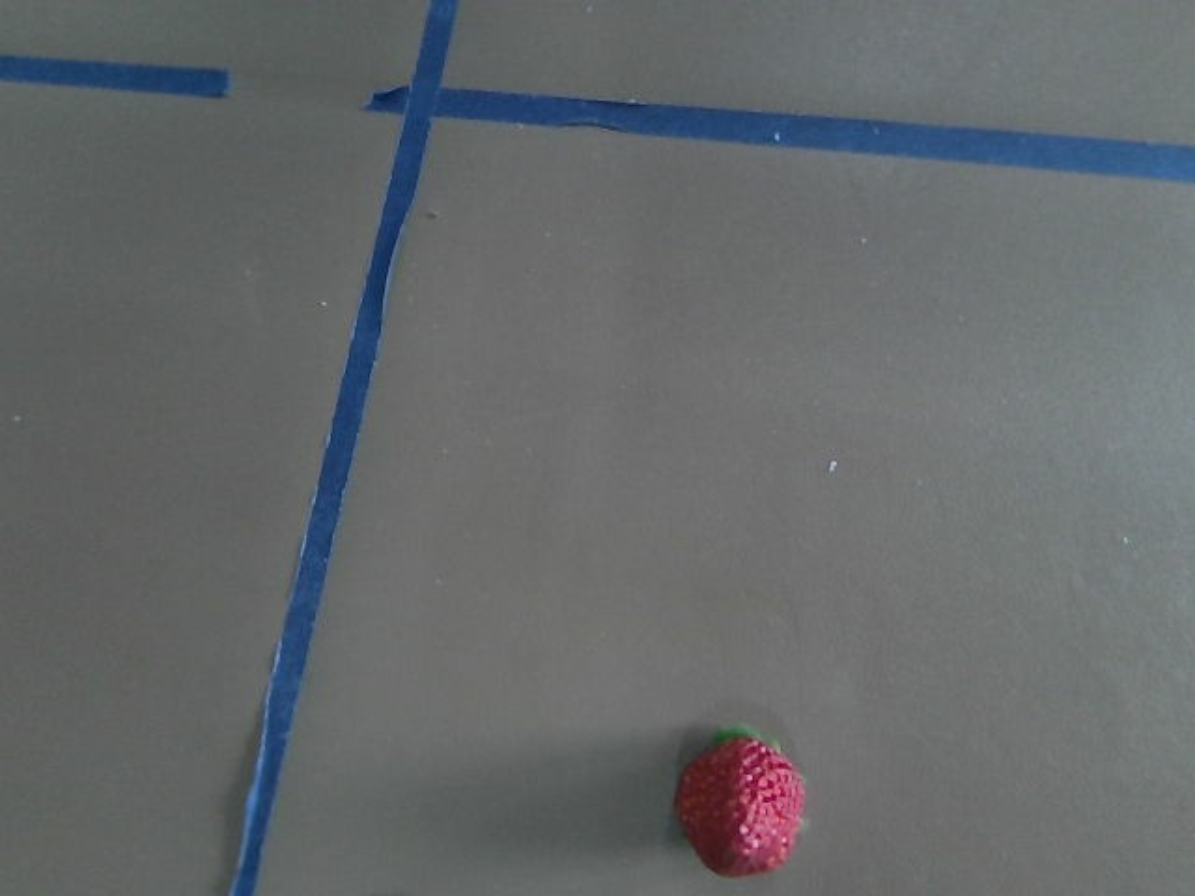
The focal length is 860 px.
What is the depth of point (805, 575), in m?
0.232
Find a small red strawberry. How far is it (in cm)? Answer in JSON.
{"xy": [740, 794], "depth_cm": 20.5}
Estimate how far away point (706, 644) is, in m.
0.234
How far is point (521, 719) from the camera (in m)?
0.242
